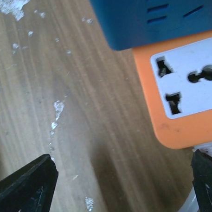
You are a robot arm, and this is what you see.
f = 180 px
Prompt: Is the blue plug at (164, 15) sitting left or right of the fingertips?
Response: With respect to the fingers, the blue plug at (164, 15) is located on the right.

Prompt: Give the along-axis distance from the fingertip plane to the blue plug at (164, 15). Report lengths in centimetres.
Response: In the pointing direction, the distance still to close between the jaws and the blue plug at (164, 15) is 0.7 cm.

